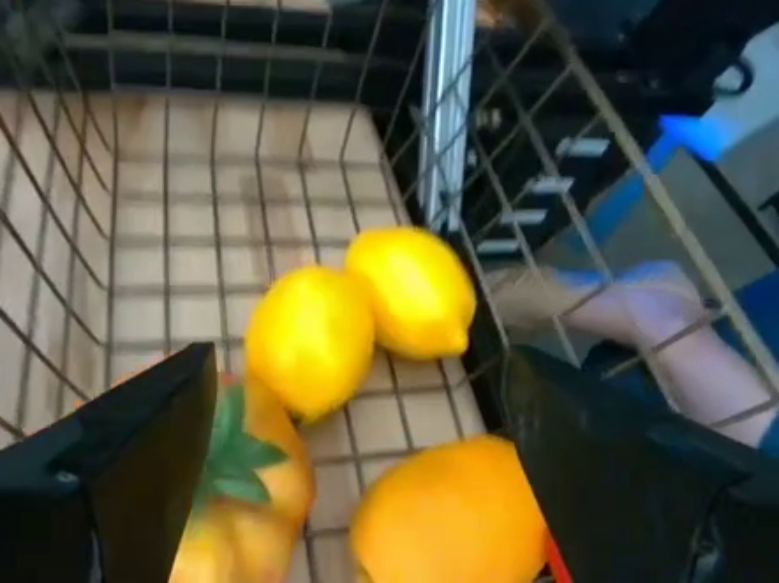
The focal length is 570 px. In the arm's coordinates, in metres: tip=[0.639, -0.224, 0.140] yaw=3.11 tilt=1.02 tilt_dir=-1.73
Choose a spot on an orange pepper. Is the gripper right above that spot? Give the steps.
Orange pepper: at (245, 478)
Where the gripper would land: (291, 493)
Offset right in the picture: about -0.015 m
Offset up in the picture: about 0.002 m
Picture right, in the arm's axes = (cos(yaw), sin(yaw)) = (cos(3.11), sin(3.11)) = (-1.000, 0.032)
Picture up, in the arm's axes = (-sin(yaw), cos(yaw)) = (-0.032, -1.000)
Move = offset right * picture right + offset up * picture up = -0.015 * (-1.000, 0.032) + 0.002 * (-0.032, -1.000) = (0.015, -0.002) m
Target = tip + move = (0.639, -0.224) + (0.015, -0.002) = (0.654, -0.226) m
Length of the move = sqrt(0.015^2 + (-0.002)^2) = 0.015 m
Lined up (within 0.02 m)? 0.015 < 0.02, so yes
